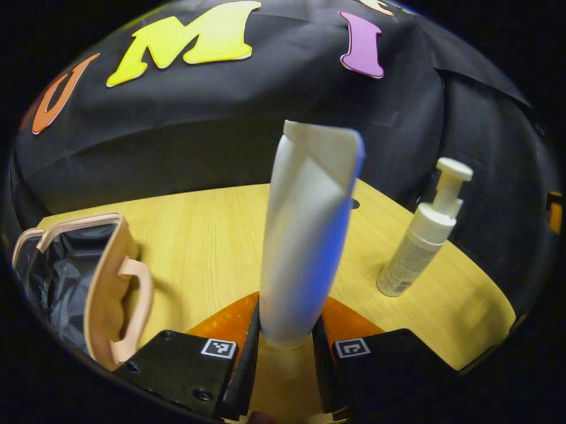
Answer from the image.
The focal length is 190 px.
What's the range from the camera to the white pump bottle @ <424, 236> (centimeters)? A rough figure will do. Approx. 13 cm
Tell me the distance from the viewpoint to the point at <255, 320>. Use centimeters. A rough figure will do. Approx. 10 cm
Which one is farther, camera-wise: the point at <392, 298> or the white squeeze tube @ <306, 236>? The point at <392, 298>
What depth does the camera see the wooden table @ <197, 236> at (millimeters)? Approx. 278 mm
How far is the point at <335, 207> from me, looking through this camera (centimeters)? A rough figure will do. Approx. 6 cm
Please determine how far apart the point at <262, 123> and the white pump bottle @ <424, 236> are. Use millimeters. Approx. 346 mm
